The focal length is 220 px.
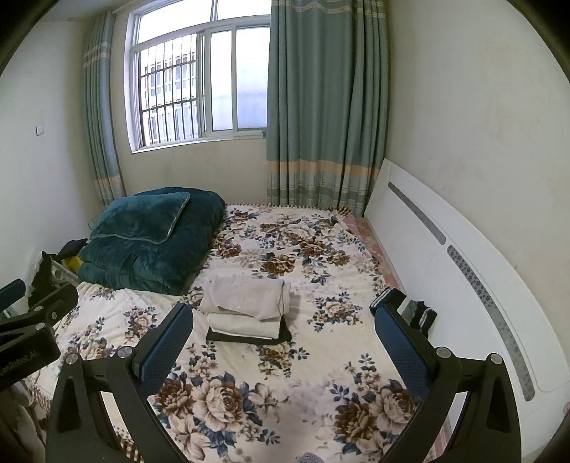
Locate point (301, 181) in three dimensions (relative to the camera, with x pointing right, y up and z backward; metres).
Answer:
(0.141, 0.473, -1.646)

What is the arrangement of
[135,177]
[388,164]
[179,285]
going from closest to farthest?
[179,285]
[388,164]
[135,177]

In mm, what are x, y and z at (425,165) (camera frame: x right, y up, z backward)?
(732, 400, -912)

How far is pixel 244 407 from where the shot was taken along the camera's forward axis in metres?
0.54

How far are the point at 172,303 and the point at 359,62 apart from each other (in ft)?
5.94

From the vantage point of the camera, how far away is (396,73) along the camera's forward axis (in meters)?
1.05

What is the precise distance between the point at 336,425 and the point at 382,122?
1.72 m

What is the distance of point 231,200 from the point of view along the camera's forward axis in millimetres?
1829

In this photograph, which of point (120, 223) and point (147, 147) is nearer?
point (120, 223)

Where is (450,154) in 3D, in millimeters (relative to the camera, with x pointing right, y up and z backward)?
(734, 388, -702)

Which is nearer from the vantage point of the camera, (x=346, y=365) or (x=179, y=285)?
(x=346, y=365)

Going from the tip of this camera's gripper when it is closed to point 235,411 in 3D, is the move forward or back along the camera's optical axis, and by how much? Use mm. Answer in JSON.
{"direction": "forward", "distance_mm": 392}

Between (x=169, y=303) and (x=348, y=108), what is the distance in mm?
1587

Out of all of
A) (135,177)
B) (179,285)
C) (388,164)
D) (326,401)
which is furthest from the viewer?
(135,177)

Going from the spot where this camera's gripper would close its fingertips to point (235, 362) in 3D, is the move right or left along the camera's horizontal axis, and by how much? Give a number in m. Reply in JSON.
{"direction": "left", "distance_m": 0.169}

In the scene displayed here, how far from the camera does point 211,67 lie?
1.31 metres

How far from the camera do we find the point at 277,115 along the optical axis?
4.396ft

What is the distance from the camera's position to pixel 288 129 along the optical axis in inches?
55.16

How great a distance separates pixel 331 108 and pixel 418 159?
70.7 cm

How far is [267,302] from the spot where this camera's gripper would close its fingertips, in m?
0.61

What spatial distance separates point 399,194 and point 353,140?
53.2 cm

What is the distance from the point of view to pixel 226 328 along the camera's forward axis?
696mm

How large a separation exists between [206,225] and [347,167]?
41.64 inches

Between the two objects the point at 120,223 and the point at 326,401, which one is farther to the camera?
the point at 120,223

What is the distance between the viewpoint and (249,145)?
1568 mm

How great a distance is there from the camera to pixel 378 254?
1.20m

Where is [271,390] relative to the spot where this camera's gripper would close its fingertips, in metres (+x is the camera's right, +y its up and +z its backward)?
(-0.038, -0.442, -0.465)
